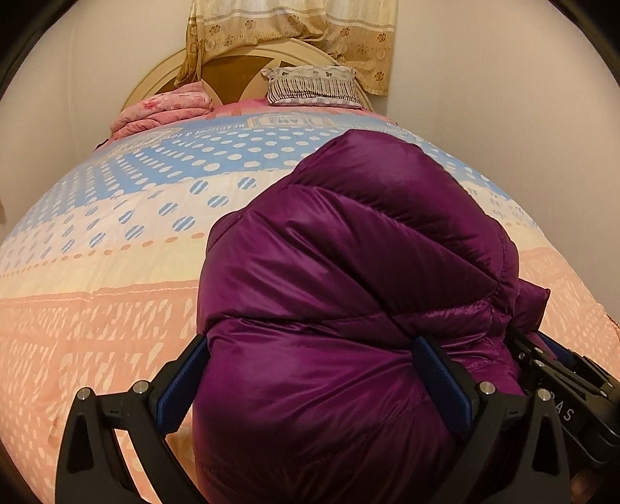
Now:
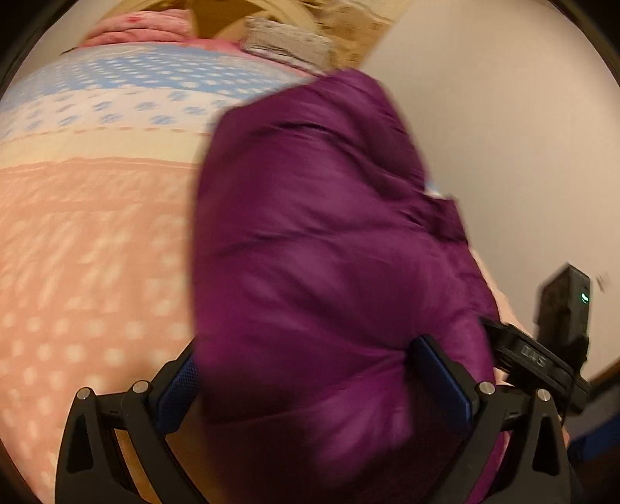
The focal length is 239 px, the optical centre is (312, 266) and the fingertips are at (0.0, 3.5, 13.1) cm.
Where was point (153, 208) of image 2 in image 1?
[175, 347]
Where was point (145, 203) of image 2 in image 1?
[169, 341]
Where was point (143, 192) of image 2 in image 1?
[167, 327]
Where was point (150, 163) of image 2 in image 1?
[171, 287]
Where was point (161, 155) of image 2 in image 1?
[180, 274]
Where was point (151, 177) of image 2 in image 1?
[172, 306]
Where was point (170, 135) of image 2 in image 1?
[190, 244]
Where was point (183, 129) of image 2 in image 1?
[203, 232]
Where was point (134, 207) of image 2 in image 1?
[159, 348]
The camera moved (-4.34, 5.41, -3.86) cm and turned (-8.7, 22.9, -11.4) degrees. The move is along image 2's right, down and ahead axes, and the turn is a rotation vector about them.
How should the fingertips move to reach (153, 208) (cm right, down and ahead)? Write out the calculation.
Same point in image 1: (175, 347)
Lens distortion: large, but it mostly cancels out here
Without the rotation = (175, 347) rotated by (8.7, -22.9, 11.4) degrees = (-9, 283)
Shift in x = -9 - 153 = -162 px
Pixels from centre = -9 - 312 = -321 px
Depth = (focal length * move right - pixels from centre * move ahead) / shift = (239 * (-4.34) - (-321) * (-3.86)) / (-162) = (-1037.26 - 1239.06) / (-162) = -2276.32 / (-162) = 14.1 cm
Right of the camera: about -11.5 cm
Down from the camera: about -4.2 cm
From the fingertips = (right, down, depth) - fingertips = (-11.5, -4.2, 14.1) - (0.0, 3.5, 13.1) = (-11.5, -7.7, 1.0) cm
Would the fingertips close on that exact spot? no
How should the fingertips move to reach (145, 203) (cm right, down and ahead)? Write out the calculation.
Same point in image 1: (169, 341)
Lens distortion: large, but it mostly cancels out here
Without the rotation = (169, 341) rotated by (8.7, -22.9, 11.4) degrees = (-20, 273)
Shift in x = -20 - 145 = -165 px
Pixels from centre = -20 - 312 = -332 px
Depth = (focal length * move right - pixels from centre * move ahead) / shift = (239 * (-4.34) - (-332) * (-3.86)) / (-165) = (-1037.26 - 1281.52) / (-165) = -2318.78 / (-165) = 14.1 cm
Right of the camera: about -12.5 cm
Down from the camera: about -4.7 cm
From the fingertips = (right, down, depth) - fingertips = (-12.5, -4.7, 14.1) - (0.0, 3.5, 13.1) = (-12.5, -8.2, 1.0) cm
Would the fingertips close on that exact spot? no
